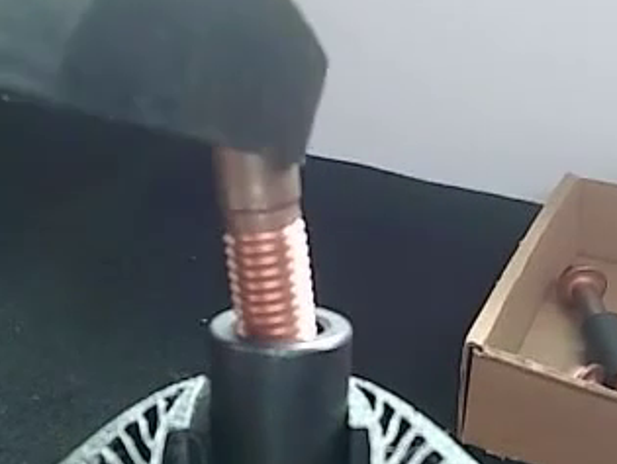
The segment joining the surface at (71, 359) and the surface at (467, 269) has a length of 17.9cm.
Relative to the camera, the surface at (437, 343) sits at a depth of 36.0cm.
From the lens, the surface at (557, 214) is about 36.1cm away.
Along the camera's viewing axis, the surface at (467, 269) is 40.7cm out.
